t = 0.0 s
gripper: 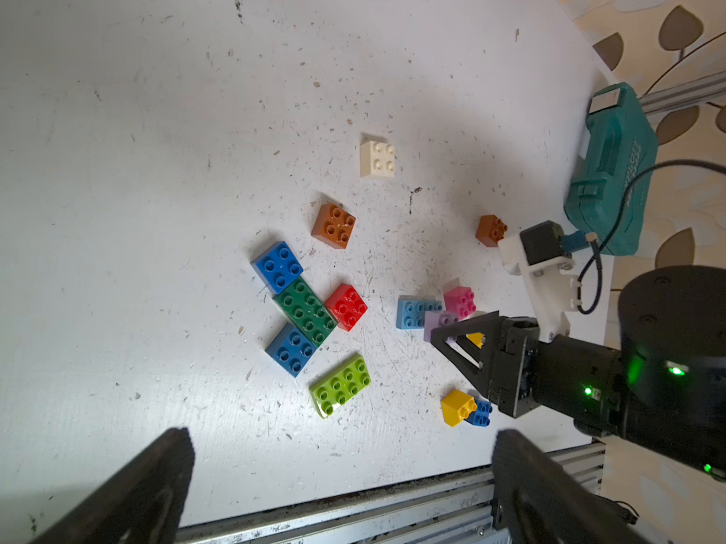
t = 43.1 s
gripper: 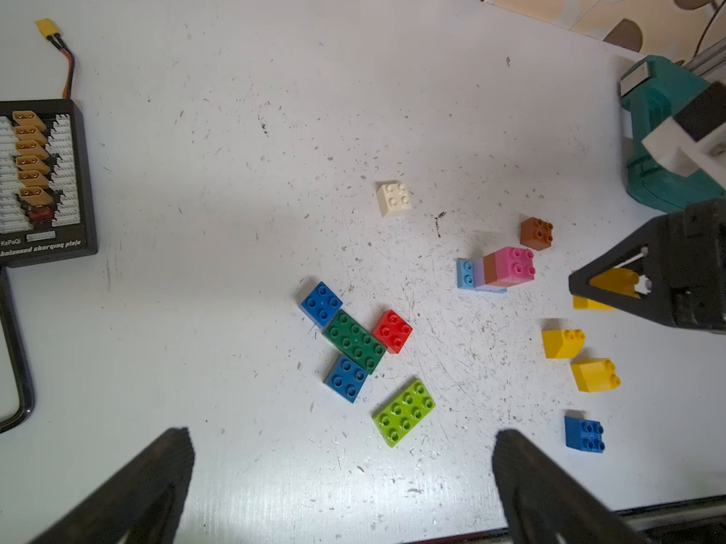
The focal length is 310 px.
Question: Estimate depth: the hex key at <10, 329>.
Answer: 24.0 centimeters

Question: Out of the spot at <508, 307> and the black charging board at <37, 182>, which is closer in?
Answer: the black charging board at <37, 182>

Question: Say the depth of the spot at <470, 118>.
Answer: 46.1 centimeters

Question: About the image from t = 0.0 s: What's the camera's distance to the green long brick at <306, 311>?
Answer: 29.0 centimeters

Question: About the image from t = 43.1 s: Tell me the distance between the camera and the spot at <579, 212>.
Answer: 48.3 centimeters

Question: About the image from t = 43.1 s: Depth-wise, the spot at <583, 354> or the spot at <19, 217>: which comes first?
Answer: the spot at <19, 217>

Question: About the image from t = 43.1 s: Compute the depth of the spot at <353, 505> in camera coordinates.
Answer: 29.8 centimeters

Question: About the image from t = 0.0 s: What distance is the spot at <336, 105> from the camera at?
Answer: 30.9 centimeters

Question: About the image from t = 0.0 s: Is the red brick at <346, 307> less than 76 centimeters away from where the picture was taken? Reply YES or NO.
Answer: YES

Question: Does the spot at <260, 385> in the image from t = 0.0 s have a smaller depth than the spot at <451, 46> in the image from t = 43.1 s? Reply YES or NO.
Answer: YES

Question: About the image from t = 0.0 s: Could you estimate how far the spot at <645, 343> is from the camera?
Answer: 17.3 centimeters

